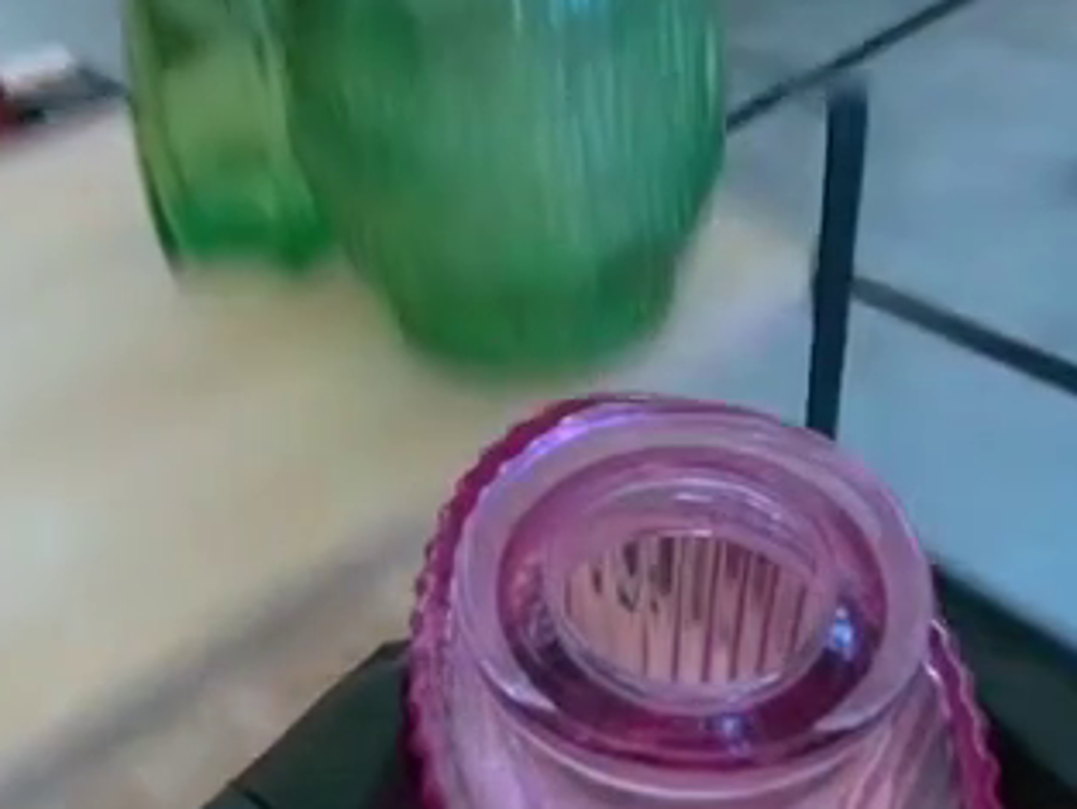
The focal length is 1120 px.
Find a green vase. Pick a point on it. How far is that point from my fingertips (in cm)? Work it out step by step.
Where the fingertips would meet: at (663, 704), depth ≈ 10.9 cm
Green vase: at (504, 39), depth ≈ 15.9 cm
Ahead = object depth − fingertip depth = 15.9 − 10.9 = 5.0 cm
Right of the fingertips ≈ -1.8 cm
Down from the fingertips ≈ -8.6 cm
Distance = √(ahead² + right² + down²) = √(5.0² + (-1.8)² + (-8.6)²) = 10.1 cm
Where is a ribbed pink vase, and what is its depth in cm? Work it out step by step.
Pixel: (703, 745)
Edge pixels: (421, 769), (992, 769)
Apparent span = 992 − 421 = 571 px
Actual span ≈ 4.2 cm
Distance = focal length × actual span ÷ apparent span = 1120 × 4.2 ÷ 571 = 8.2 cm
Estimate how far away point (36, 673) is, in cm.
16.1
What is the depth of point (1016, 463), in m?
1.615
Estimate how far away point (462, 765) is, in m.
0.088
